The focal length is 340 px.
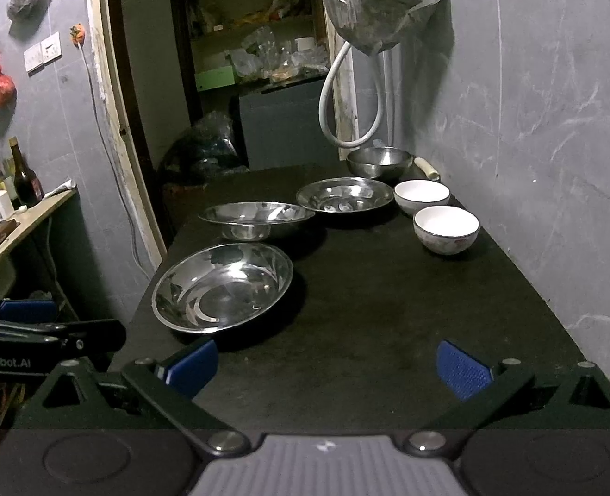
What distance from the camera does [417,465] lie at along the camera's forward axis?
0.045m

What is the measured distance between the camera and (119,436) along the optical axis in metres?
0.051

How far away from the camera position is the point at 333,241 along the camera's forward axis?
479 mm

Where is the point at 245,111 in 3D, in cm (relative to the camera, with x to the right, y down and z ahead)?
(-24.7, -55.2, 130.6)

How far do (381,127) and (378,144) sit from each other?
0.540 ft

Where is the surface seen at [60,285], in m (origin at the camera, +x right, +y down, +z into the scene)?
(-1.043, 0.153, 1.185)

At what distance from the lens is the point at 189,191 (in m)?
1.949

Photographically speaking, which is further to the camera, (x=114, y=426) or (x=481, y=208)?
(x=481, y=208)

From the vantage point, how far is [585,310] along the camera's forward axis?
244 millimetres

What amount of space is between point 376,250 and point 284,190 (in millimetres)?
283

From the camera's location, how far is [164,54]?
1.827m

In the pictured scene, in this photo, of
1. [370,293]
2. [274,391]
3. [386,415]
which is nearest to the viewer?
[386,415]

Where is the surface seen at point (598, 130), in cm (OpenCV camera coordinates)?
(24.6, -10.3, 19.9)

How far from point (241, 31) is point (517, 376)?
2.356m

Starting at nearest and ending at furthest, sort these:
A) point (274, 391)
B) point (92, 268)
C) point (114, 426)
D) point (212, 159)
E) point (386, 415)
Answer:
1. point (114, 426)
2. point (386, 415)
3. point (274, 391)
4. point (92, 268)
5. point (212, 159)

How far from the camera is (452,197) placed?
0.560 metres

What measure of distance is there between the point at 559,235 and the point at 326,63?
4.471 ft

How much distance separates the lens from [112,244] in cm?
115.2

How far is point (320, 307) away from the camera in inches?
14.41

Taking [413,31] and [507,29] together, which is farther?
[413,31]

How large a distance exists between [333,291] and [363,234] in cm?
13.1

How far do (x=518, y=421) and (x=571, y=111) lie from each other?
0.315 metres

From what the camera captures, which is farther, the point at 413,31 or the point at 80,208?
the point at 80,208
